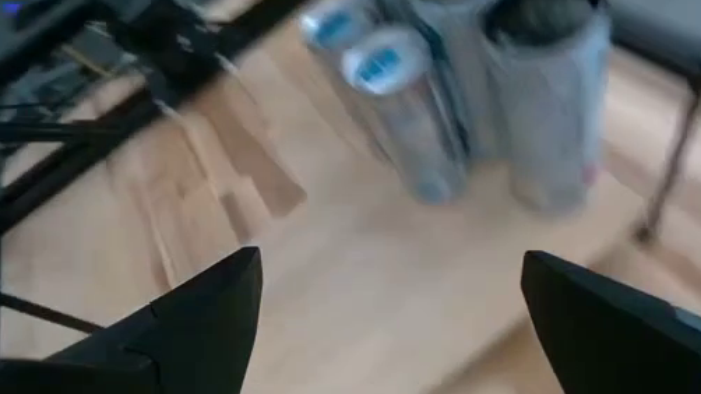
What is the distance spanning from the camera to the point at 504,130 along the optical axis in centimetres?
26.3

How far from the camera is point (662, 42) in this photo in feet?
1.274

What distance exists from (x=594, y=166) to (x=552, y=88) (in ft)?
0.298

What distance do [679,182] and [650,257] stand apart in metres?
0.067

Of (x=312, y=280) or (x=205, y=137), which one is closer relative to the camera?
(x=312, y=280)

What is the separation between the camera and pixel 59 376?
43mm

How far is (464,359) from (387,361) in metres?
0.052

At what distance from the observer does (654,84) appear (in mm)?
383

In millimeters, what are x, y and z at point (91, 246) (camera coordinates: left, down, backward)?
(324, 62, -569)

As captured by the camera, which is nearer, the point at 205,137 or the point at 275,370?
the point at 275,370

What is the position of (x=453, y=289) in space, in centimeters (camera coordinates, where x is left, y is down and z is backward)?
(-7.3, 6.5, -31.9)

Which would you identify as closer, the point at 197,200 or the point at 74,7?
the point at 197,200

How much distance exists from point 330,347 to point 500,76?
0.729ft

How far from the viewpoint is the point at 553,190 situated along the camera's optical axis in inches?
11.24

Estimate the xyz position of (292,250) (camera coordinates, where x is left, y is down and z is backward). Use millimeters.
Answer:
(50, 46, -391)

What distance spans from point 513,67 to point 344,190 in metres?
0.219

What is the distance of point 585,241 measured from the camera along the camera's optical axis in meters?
0.300

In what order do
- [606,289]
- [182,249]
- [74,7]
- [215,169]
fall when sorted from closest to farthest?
[606,289], [182,249], [215,169], [74,7]

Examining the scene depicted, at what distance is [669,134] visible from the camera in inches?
14.02

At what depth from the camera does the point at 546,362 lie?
31.0 centimetres

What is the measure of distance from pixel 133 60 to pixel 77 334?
1.550 feet

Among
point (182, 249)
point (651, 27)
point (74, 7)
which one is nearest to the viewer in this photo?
point (651, 27)

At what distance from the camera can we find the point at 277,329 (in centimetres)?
35.7
